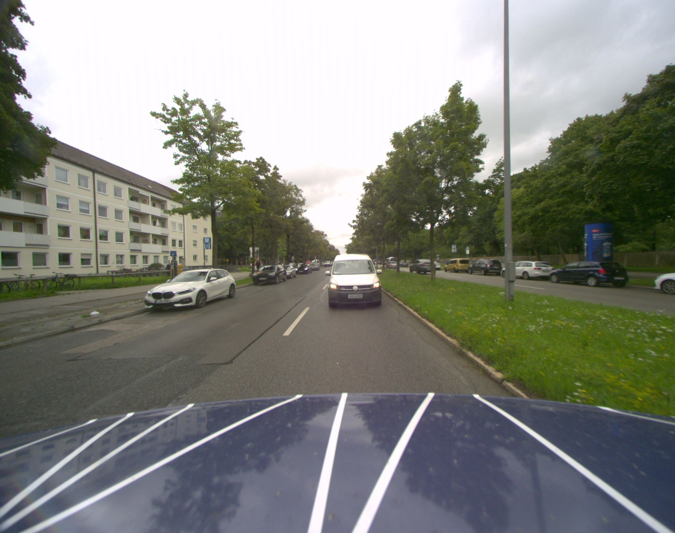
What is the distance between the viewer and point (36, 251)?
82.1ft

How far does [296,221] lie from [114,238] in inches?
906

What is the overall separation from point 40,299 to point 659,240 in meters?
76.6

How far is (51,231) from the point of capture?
26.2 meters

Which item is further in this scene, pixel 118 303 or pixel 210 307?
pixel 118 303

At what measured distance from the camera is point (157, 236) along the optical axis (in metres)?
42.8

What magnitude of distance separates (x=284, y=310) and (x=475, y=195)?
8.68 m

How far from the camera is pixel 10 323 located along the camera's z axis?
786 centimetres

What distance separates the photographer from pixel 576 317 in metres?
5.67

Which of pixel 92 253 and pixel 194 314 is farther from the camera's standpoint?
pixel 92 253

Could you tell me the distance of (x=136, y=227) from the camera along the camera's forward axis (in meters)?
36.8

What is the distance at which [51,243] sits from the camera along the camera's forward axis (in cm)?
2617

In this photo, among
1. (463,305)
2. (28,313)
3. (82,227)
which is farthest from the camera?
(82,227)

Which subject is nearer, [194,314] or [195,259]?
[194,314]

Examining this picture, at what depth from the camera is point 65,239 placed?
27.7 metres

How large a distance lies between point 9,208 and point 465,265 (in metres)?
44.8

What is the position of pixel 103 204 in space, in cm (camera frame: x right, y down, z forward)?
(-2820, -746, 3199)

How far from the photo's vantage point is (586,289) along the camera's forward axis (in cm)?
1365

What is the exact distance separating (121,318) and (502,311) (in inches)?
447

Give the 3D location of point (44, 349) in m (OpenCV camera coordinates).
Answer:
(-6.46, 1.83, 5.90)

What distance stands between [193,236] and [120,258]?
1647 cm

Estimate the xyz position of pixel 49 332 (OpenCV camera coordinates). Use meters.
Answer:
(-7.62, 1.75, 7.08)

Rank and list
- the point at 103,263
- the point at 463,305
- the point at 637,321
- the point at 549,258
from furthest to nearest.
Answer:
1. the point at 549,258
2. the point at 103,263
3. the point at 463,305
4. the point at 637,321
